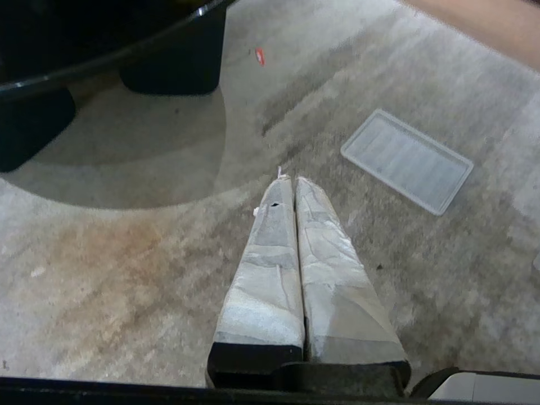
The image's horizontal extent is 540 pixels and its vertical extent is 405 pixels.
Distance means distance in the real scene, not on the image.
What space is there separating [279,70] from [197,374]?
79.4 cm

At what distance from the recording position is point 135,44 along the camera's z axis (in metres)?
0.40

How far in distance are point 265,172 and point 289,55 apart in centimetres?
41.1

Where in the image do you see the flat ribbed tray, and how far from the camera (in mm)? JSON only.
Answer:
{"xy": [406, 160], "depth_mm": 881}

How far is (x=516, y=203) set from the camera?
83.8 centimetres

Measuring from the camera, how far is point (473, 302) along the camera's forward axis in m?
0.72

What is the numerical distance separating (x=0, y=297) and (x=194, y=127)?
55.0cm

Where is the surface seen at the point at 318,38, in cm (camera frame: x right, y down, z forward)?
(14.1, -48.9, 109.4)

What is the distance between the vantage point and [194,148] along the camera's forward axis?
2.865ft

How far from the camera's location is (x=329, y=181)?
2.759 ft

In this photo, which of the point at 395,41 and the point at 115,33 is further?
the point at 395,41

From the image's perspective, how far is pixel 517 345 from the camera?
687 mm

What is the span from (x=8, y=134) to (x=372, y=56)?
3.123ft

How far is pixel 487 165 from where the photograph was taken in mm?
888

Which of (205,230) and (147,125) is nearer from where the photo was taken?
(205,230)

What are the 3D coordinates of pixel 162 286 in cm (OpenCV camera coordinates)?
(-21.5, 16.6, 70.5)

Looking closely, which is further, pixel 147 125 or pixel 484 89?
pixel 484 89

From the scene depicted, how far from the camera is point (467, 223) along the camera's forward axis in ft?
2.64
